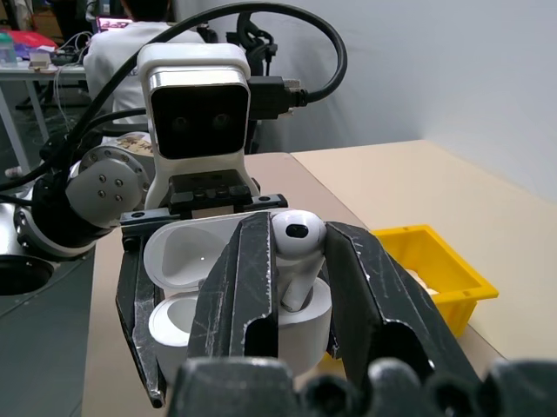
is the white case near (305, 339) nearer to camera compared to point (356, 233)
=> No.
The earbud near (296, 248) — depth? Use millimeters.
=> Around 91 mm.
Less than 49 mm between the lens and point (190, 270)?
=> No.
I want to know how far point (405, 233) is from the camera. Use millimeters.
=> Around 383 mm.
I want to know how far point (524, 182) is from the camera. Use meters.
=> Around 0.662 m.
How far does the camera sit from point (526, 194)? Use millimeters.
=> Around 669 mm.
